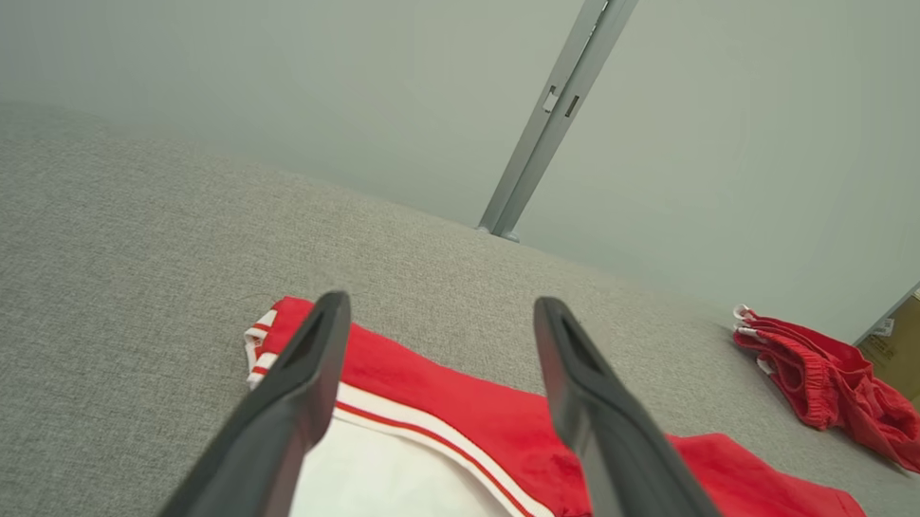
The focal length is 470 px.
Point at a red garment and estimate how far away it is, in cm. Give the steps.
Location: (821, 373)
Opposite edges: (815, 427), (851, 346)
Apparent size = sqrt((851 - 815)**2 + (427 - 346)**2) = 89 px
Physical size ~ 7.7 cm
Depth = focal length * physical size / apparent size = 470 * 7.7 / 89 = 40.7 cm
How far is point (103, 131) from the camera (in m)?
0.363
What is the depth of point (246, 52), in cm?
57.9
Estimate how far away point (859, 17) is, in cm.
63.6
